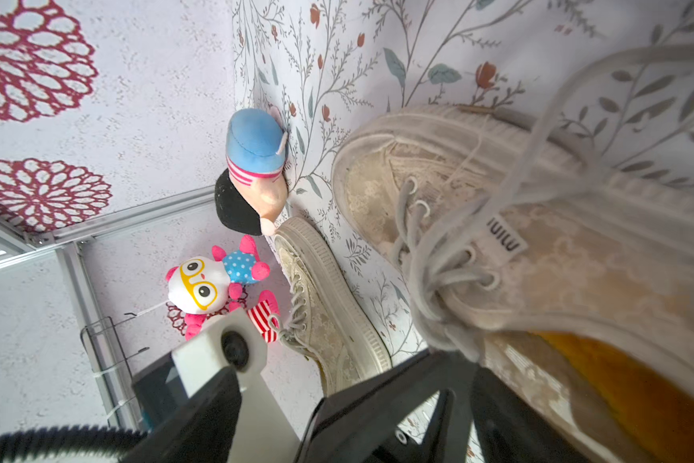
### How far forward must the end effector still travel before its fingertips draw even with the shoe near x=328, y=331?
18.8 cm

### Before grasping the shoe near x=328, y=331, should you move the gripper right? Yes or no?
no

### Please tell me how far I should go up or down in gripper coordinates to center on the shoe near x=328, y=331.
down: 16.8 cm

